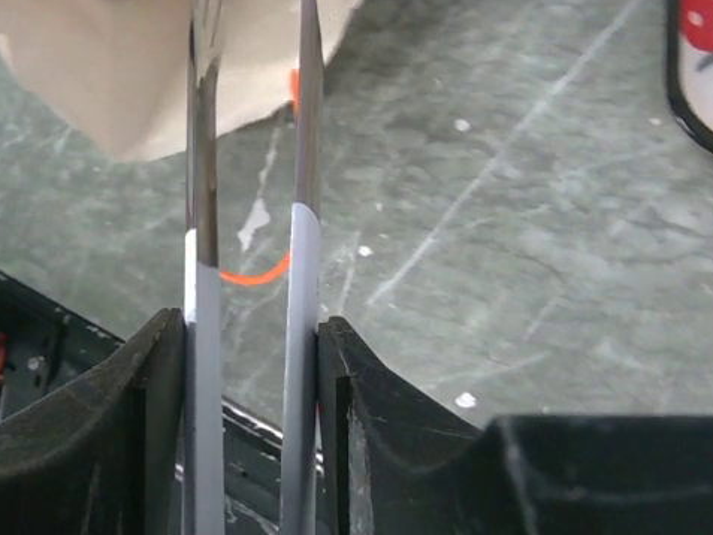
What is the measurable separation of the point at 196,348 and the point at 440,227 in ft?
0.899

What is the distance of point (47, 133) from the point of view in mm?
509

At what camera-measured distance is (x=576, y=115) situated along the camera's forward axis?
0.359m

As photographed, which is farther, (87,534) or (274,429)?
(274,429)

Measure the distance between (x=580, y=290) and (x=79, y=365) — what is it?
1.237ft

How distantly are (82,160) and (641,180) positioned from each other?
395 mm

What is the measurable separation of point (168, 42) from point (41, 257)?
0.818ft

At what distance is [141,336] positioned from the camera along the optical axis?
4.76 inches

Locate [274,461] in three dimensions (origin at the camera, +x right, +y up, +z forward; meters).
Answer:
(-0.057, -0.132, 0.443)

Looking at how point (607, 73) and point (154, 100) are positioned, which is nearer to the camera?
point (607, 73)

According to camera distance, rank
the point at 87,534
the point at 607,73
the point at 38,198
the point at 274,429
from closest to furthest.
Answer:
1. the point at 87,534
2. the point at 607,73
3. the point at 274,429
4. the point at 38,198

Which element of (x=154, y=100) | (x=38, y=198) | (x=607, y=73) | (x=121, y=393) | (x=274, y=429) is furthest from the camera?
(x=38, y=198)

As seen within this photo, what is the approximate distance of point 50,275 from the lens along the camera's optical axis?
1.697 ft

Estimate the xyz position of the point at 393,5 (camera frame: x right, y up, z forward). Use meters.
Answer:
(0.022, 0.159, 0.392)

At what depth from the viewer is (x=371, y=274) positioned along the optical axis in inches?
16.11

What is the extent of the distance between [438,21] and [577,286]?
17.0 centimetres

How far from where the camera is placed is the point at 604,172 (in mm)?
356

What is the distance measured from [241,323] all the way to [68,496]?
393 mm

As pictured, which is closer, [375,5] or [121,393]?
[121,393]

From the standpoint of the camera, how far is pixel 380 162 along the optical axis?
1.320 ft

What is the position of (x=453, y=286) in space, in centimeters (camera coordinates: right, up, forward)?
(5.5, -1.1, 39.0)

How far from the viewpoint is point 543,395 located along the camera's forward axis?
0.375m

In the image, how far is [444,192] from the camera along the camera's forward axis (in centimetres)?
38.9
